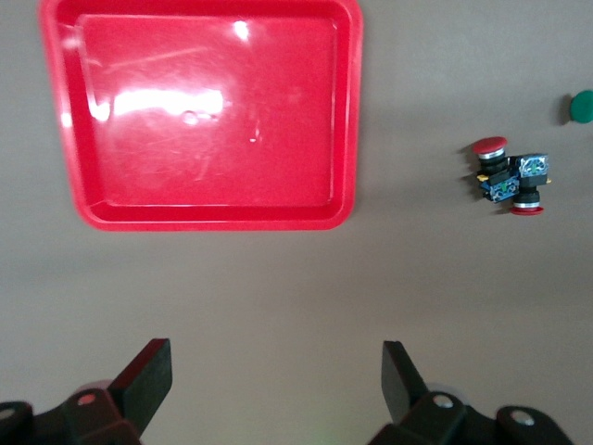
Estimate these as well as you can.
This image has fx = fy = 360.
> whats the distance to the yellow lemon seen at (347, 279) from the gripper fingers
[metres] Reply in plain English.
I can't spot any yellow lemon.
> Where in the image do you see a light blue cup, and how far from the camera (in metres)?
This image doesn't seem to have a light blue cup in it.
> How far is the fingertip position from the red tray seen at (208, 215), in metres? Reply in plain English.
It measures 0.312 m.
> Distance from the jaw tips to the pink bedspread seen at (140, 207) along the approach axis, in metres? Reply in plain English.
There isn't a pink bedspread in this view.
